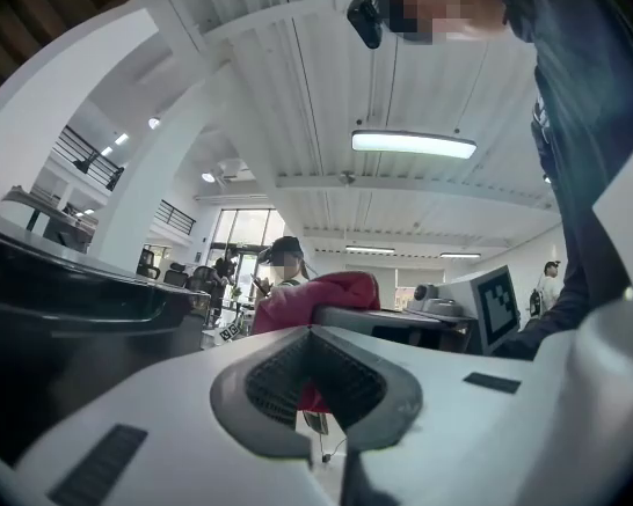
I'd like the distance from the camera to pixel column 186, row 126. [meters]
0.78
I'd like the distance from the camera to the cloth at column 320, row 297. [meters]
0.14
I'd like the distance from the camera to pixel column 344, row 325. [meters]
0.13
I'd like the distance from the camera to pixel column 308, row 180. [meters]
2.34
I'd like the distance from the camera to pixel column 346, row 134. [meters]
1.66
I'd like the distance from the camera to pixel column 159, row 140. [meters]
0.64
